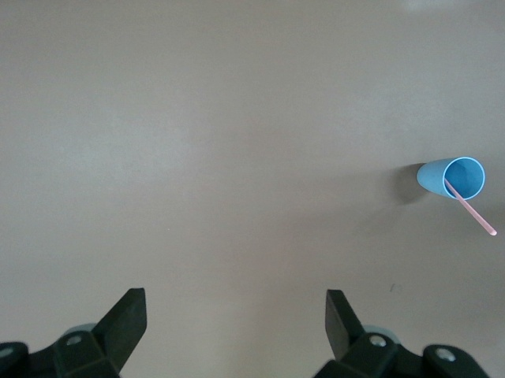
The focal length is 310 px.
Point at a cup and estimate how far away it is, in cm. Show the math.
Pixel: (452, 178)
Opposite edges: (417, 178), (485, 178)
Size in pixels = 485 - 417 = 68 px
Physical size ~ 12.1 cm
Distance from the camera = focal length * physical size / size in pixels = 310 * 12.1 / 68 = 55.2 cm
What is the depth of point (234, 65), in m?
0.60
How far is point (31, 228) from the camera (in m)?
0.62
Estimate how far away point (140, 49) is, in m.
0.59
